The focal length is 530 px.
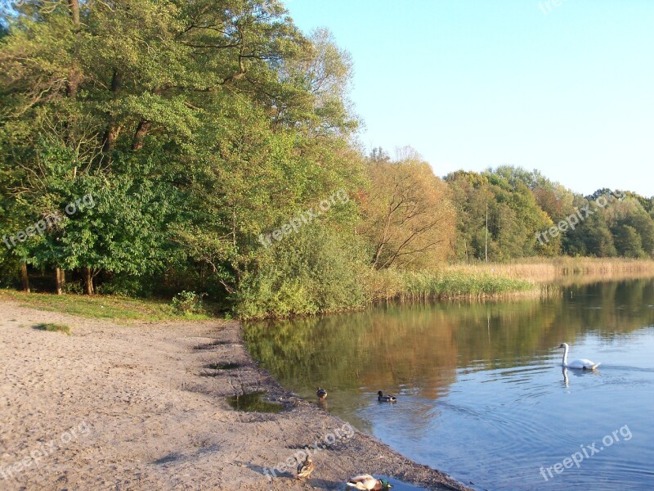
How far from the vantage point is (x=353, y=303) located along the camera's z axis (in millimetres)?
32156

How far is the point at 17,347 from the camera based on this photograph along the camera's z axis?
1416 centimetres

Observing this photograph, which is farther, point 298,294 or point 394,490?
point 298,294

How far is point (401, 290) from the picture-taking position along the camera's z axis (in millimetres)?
38375

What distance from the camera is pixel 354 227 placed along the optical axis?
3606cm

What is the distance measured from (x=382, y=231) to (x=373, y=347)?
72.0ft

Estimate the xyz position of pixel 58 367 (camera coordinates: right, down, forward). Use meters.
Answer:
(-6.47, 2.95, 12.86)

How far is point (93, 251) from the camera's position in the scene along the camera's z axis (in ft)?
79.6

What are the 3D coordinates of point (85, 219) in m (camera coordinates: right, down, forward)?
(-10.96, -1.17, 24.20)

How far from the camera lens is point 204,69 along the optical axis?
28.5 m

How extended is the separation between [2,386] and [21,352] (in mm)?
3218

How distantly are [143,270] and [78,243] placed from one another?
3136 millimetres

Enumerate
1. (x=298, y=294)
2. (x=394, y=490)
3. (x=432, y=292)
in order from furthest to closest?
1. (x=432, y=292)
2. (x=298, y=294)
3. (x=394, y=490)

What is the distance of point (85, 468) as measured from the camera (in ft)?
25.1

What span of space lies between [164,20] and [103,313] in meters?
13.8

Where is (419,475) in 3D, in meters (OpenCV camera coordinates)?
(1.52, 3.75, 8.72)

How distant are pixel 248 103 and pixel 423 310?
16133mm

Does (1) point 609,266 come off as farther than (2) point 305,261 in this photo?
Yes

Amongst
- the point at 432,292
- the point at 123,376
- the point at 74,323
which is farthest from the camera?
the point at 432,292

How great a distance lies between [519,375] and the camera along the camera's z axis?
16.6m

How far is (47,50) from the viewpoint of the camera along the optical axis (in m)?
23.7

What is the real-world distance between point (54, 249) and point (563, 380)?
21104 millimetres

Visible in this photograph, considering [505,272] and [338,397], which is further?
[505,272]
